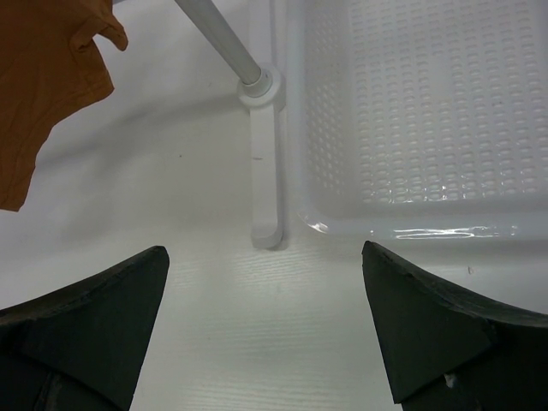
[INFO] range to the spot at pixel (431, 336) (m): 0.084
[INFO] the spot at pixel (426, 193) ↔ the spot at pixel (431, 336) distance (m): 0.280
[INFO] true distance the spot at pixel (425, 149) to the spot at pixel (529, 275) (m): 0.148
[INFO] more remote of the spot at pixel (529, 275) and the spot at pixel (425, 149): spot at pixel (425, 149)
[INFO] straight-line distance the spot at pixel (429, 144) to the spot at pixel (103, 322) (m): 0.339
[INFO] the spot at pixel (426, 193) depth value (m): 0.336
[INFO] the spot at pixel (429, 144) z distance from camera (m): 0.345
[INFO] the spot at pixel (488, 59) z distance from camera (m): 0.345
